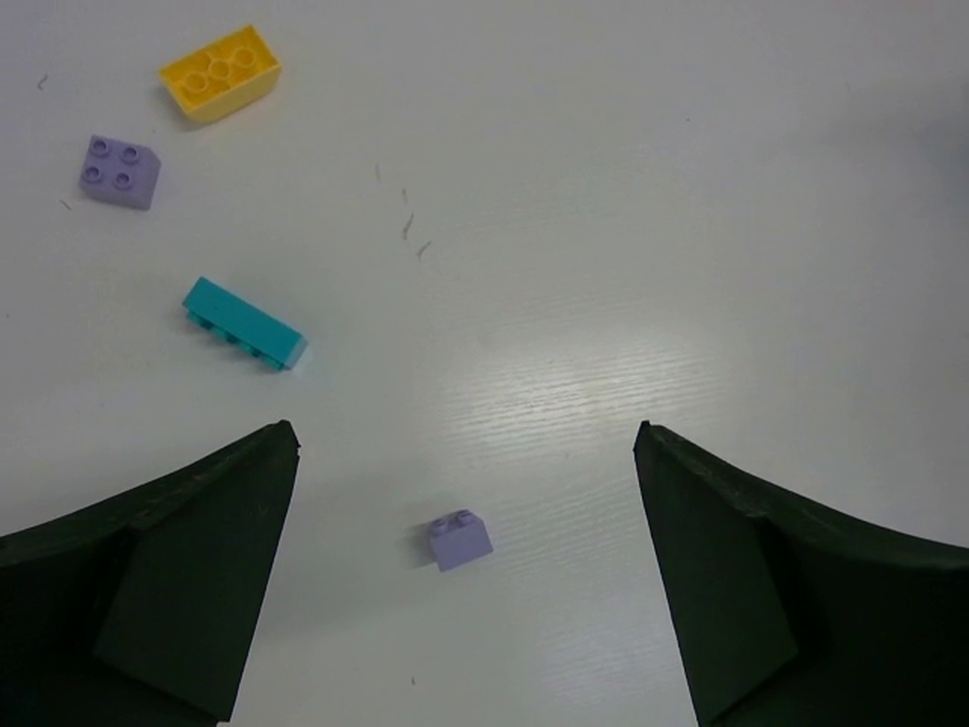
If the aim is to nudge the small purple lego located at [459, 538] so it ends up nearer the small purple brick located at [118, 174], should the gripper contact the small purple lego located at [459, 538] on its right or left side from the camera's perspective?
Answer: Right
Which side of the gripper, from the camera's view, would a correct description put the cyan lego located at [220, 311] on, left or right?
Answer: Left
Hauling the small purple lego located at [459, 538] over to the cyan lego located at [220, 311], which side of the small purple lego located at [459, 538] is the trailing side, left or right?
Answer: Right
